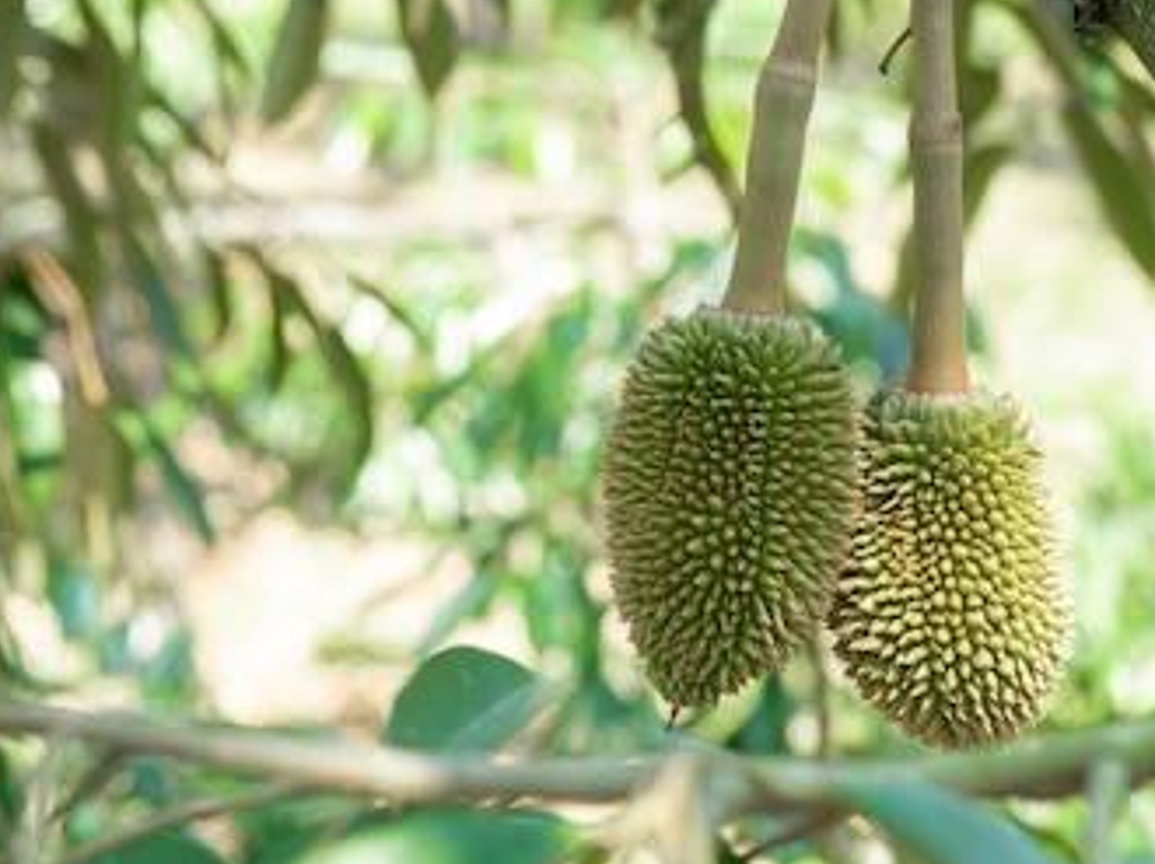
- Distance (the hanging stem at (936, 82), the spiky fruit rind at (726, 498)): 0.19m
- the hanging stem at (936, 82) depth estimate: 1.22m
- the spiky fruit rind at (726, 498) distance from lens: 1.32m
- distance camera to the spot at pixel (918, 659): 1.31m
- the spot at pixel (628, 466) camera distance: 1.34m
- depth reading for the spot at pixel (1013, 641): 1.31m
